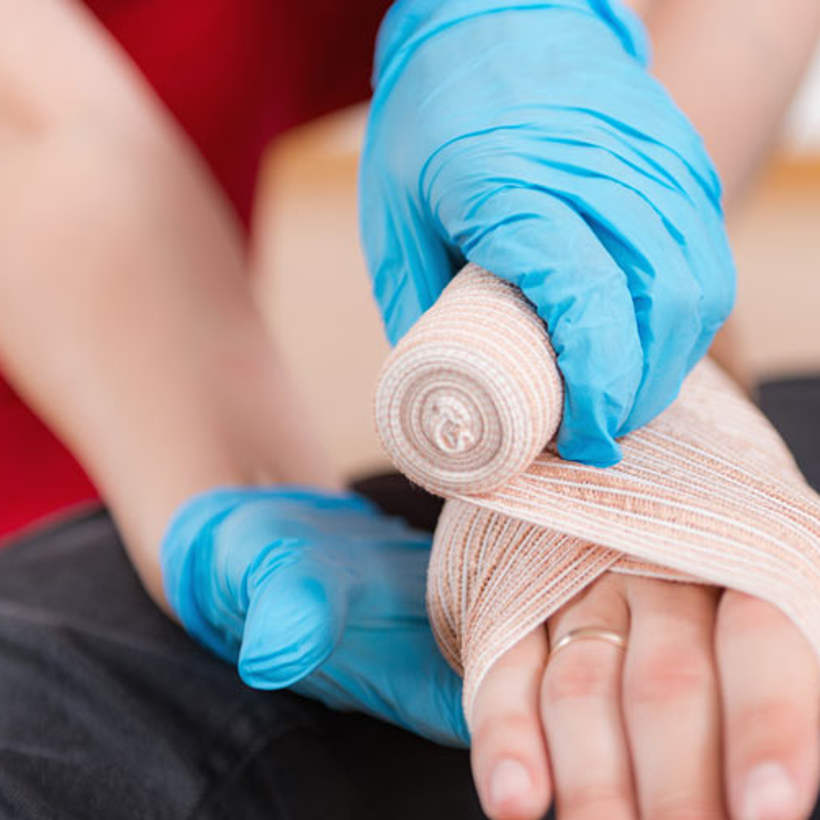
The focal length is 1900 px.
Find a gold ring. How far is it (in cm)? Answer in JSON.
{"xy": [590, 635], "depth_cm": 44.4}
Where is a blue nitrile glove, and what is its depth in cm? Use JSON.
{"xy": [315, 601], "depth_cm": 48.0}
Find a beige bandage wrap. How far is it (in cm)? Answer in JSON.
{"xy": [606, 516], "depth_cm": 45.6}
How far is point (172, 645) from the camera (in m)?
0.535
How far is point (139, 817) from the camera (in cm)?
48.5
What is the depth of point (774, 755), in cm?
38.3
